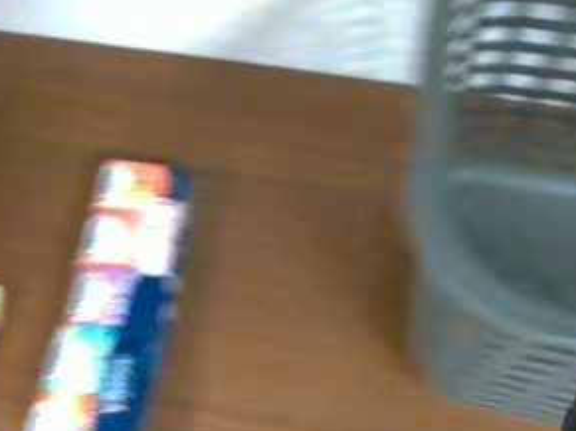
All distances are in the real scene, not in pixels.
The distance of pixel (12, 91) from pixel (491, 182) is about 52 cm.
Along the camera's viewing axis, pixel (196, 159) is 66 cm out.
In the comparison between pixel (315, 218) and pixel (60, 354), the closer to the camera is pixel (60, 354).
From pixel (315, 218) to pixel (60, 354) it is 26 cm.
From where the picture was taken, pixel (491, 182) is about 61 cm away.
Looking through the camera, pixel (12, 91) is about 70 cm away.
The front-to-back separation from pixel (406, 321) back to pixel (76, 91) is 13 cm.
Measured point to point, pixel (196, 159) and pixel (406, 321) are 26 cm apart.
